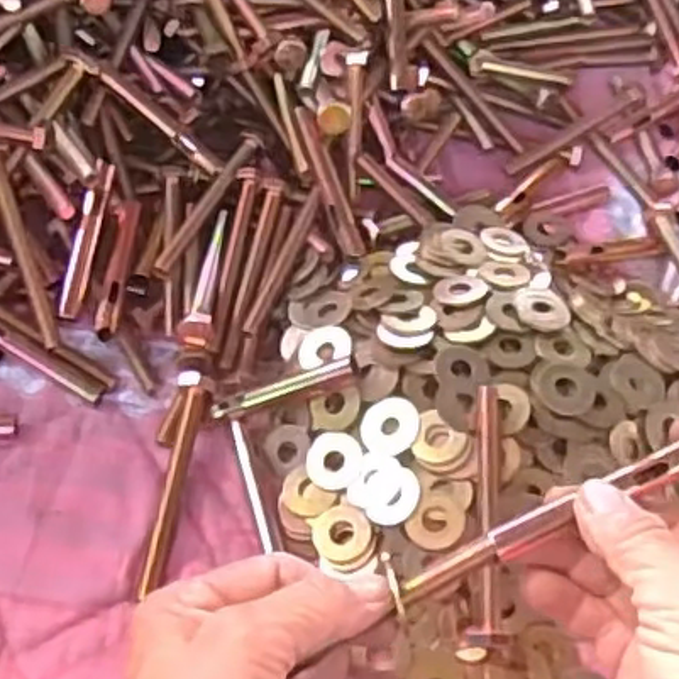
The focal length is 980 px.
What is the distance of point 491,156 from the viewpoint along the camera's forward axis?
57.5 centimetres

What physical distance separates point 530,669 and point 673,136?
1.140 ft

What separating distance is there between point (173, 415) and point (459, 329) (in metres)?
0.138

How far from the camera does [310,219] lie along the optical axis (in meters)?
0.505

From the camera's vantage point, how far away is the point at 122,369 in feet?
1.566

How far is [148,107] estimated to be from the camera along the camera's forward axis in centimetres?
52.2

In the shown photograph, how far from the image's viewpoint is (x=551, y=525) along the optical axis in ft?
1.088

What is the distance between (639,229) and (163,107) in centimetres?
27.2

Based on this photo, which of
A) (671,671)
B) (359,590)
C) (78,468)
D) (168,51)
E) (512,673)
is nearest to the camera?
(671,671)

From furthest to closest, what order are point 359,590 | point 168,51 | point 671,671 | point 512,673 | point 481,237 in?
point 168,51 > point 481,237 > point 512,673 > point 359,590 > point 671,671

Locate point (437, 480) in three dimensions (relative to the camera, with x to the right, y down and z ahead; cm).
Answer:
(4.1, 5.9, 41.4)

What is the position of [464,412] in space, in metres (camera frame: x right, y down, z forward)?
(0.053, 0.031, 0.421)

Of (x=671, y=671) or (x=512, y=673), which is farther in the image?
(x=512, y=673)

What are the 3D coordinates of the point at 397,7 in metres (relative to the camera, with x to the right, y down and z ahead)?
(0.032, -0.184, 0.547)

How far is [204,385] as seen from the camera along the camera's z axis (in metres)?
0.455

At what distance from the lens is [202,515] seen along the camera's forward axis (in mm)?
428

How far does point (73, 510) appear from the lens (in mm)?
427

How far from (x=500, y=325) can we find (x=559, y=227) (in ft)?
0.392

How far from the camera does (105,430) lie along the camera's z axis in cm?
45.7

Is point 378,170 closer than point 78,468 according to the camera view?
No

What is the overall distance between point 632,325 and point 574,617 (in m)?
0.179

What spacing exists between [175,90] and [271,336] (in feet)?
0.505

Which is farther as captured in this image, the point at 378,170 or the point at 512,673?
the point at 378,170
